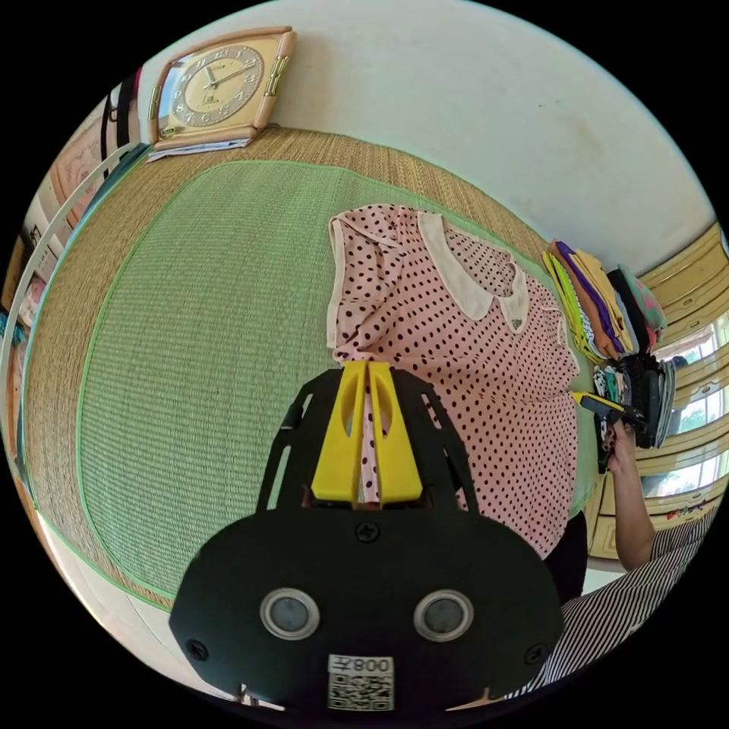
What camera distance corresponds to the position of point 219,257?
0.212 meters

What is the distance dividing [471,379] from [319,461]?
0.857ft

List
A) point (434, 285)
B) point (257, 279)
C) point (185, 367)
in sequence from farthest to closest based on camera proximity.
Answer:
point (434, 285) > point (257, 279) > point (185, 367)

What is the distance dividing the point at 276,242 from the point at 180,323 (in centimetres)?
15.9

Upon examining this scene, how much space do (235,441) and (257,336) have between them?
0.111 m

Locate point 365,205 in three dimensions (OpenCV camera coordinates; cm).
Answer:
(-0.5, -28.7, 30.6)

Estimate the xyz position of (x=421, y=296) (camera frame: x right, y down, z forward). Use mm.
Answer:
(76, -106, 288)

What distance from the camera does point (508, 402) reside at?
0.294 metres

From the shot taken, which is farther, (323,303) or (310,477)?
(323,303)

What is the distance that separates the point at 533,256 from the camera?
19.87 inches

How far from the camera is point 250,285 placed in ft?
0.716

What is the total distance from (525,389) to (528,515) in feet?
0.741

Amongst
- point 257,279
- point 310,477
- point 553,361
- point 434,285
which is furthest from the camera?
point 553,361

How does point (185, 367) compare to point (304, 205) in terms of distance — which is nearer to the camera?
point (185, 367)

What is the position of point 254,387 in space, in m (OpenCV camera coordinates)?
(-0.114, 0.017, 0.196)

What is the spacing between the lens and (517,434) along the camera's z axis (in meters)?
0.287

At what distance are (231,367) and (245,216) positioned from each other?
23.2 cm

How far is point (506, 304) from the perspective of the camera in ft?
1.134

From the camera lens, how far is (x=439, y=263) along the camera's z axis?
1.023ft

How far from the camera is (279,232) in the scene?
0.803ft

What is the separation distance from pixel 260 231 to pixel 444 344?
0.989 feet

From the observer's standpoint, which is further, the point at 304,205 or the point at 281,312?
the point at 304,205

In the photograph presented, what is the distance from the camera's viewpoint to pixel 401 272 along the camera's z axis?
0.279 meters
